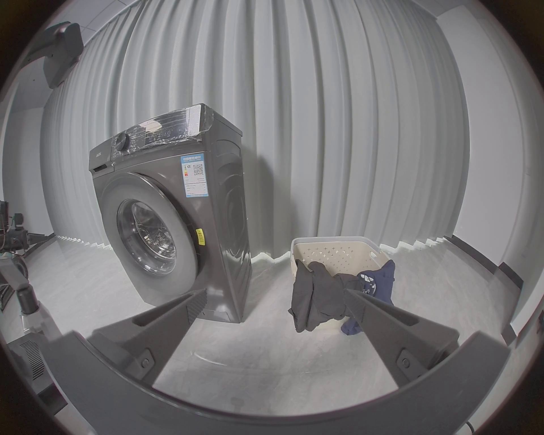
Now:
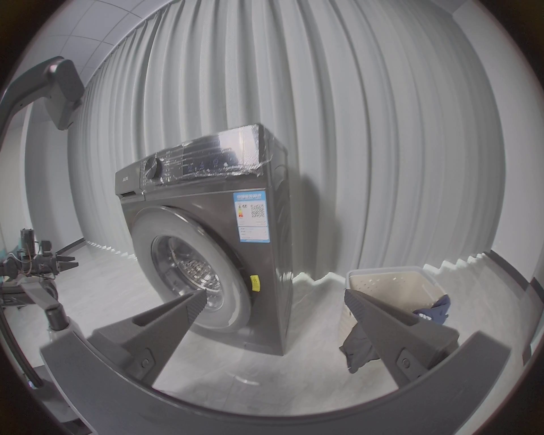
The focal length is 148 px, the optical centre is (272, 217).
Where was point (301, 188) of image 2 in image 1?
[257, 169]
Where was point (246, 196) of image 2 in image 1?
[190, 158]
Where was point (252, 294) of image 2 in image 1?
[199, 249]
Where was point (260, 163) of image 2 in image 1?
[200, 131]
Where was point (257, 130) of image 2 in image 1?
[200, 108]
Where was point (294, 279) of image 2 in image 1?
[254, 259]
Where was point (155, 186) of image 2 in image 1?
[123, 157]
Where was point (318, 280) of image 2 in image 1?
[277, 258]
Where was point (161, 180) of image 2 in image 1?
[128, 151]
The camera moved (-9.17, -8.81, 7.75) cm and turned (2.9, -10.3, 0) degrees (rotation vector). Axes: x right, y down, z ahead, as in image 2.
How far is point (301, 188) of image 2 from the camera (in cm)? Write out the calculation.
Match in image 1: (257, 169)
Lens distortion: small
Corrected for the turn = (257, 169) rotated by (-2.9, 10.3, 0) degrees = (284, 177)
Shift in x = 284 - 301 = -17 px
Pixels from centre = 284 - 272 = 12 px
Depth = (focal length × move right - pixels from centre × move ahead) / shift = (148 × (-9.17) - 12 × 7.75) / (-17) = (-1357.16 - 93) / (-17) = -1450.16 / (-17) = 85.3 cm
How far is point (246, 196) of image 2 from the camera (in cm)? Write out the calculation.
Match in image 1: (190, 158)
Lens distortion: too large to triangulate
Depth by eye ≈ 28.5 cm
